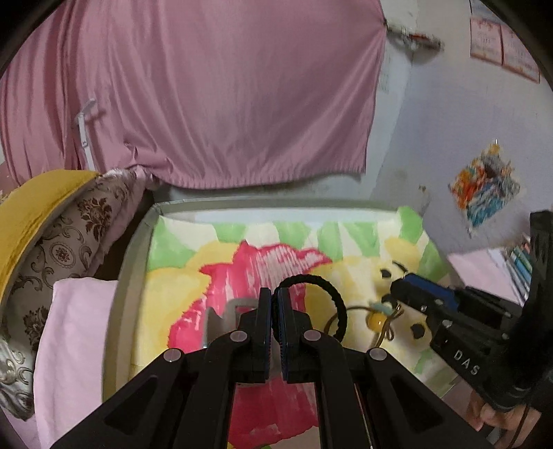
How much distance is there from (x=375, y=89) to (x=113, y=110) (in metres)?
1.361

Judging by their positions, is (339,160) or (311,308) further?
(339,160)

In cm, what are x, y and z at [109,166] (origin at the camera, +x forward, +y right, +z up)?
(86.3, -90.6, 40.6)

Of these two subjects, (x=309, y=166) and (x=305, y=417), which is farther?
(x=309, y=166)

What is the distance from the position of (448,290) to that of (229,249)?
0.702ft

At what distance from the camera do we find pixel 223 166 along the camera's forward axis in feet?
3.446

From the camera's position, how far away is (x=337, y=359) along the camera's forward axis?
0.062m

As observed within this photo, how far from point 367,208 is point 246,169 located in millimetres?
905

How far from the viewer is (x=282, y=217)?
0.856 ft

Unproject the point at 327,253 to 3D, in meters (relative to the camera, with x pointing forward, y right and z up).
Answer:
(0.234, 0.061, -0.015)

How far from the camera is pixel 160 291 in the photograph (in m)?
0.171

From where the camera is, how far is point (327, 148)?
1.035 metres

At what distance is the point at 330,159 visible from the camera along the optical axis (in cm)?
109.6

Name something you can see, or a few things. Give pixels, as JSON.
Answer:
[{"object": "clear container", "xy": [225, 319]}]

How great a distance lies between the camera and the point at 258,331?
0.082m

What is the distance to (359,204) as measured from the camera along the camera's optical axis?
0.280 m

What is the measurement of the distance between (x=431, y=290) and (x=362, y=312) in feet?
0.233

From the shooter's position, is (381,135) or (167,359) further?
(381,135)
